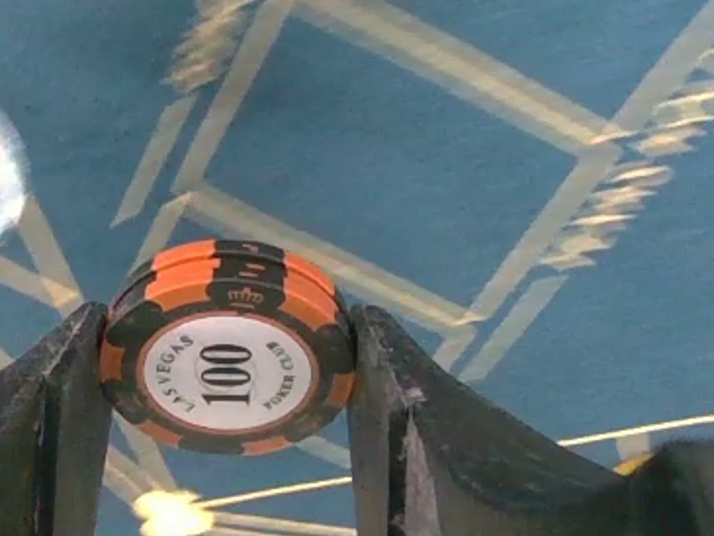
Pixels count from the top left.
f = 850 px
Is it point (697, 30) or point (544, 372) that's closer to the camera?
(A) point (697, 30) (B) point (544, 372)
(A)
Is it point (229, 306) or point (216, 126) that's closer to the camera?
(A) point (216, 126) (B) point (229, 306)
(B)
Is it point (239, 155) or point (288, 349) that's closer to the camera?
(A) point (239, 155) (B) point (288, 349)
(B)
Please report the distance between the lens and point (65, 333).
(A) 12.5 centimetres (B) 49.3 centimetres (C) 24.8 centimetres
(A)
